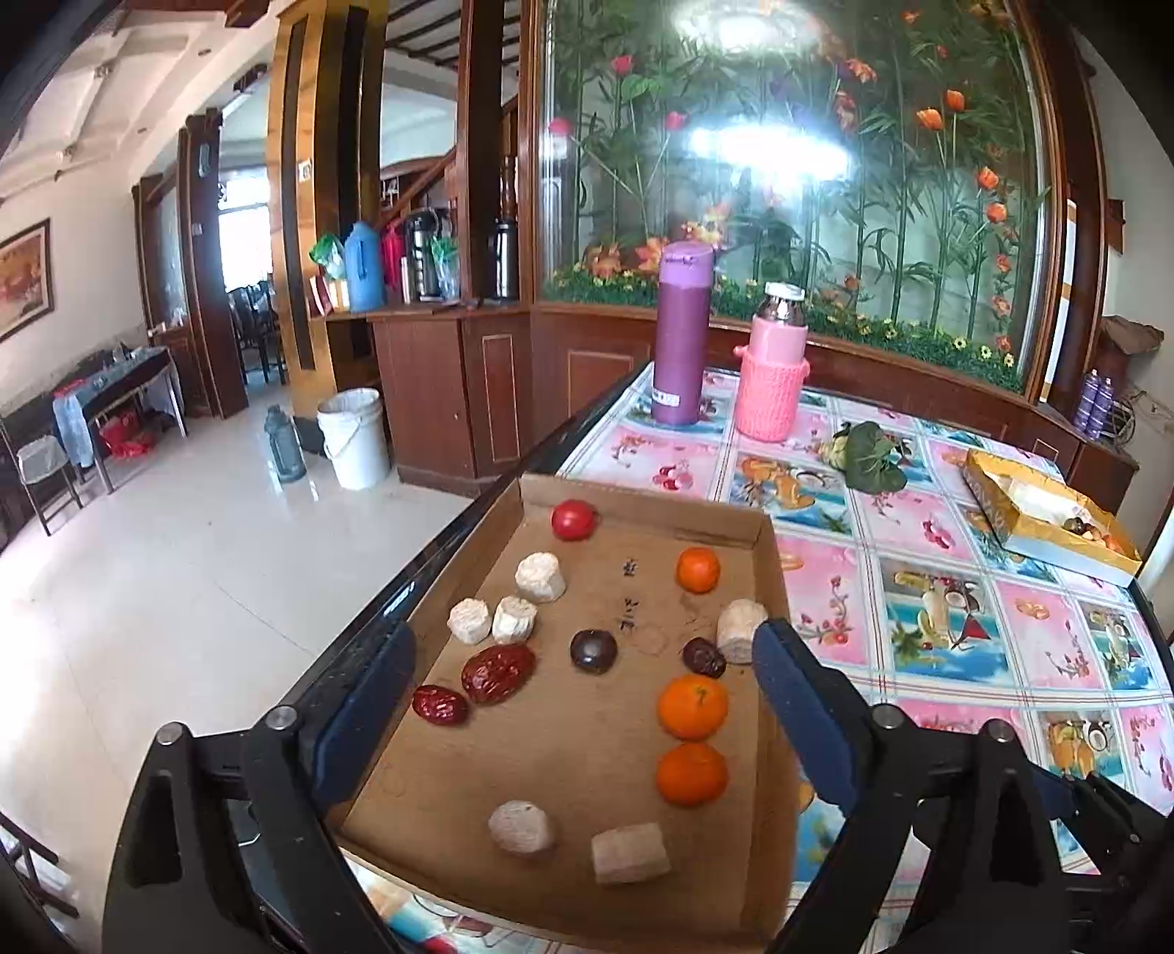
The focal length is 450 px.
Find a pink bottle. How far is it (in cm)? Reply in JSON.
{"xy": [776, 369], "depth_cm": 46.3}
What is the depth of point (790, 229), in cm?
110.1
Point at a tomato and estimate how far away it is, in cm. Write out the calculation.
Location: (572, 521)
Edge pixels: (552, 518), (596, 523)
Span in the image = sqrt((596 - 552)^2 + (523 - 518)^2) = 44 px
True span ≈ 3.4 cm
Distance = focal length * true span / span in the image = 450 * 3.4 / 44 = 34.8 cm
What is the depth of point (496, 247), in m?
1.436
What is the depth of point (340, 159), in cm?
138.3
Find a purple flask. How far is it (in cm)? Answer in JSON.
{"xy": [687, 263], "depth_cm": 44.4}
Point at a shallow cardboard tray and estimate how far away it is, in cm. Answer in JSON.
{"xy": [577, 743], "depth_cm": 20.8}
